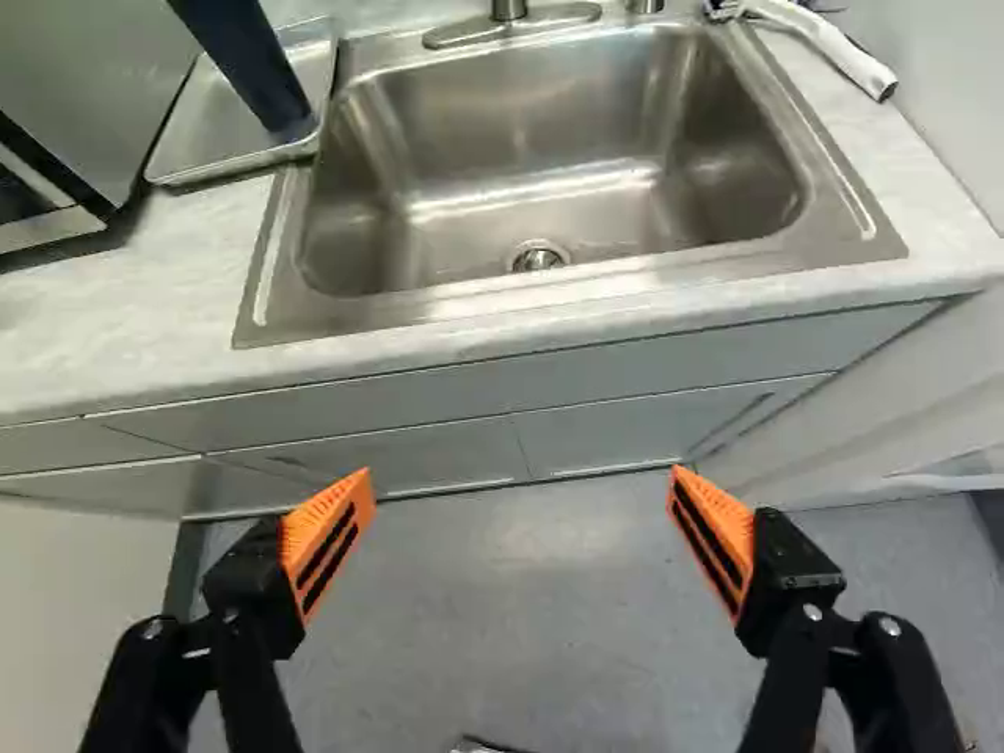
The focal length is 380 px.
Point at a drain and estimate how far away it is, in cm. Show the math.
Position in the image: (535, 254)
Opposite edges: (515, 257), (565, 252)
Apparent span = √((565 − 515)² + (257 − 252)²) = 50 px
Physical span ≈ 7.9 cm
Distance from the camera = focal length × physical span ÷ apparent span = 380 × 7.9 ÷ 50 = 60.0 cm
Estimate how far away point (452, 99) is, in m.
0.51
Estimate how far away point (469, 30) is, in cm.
50.0
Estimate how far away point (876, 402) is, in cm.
37.3
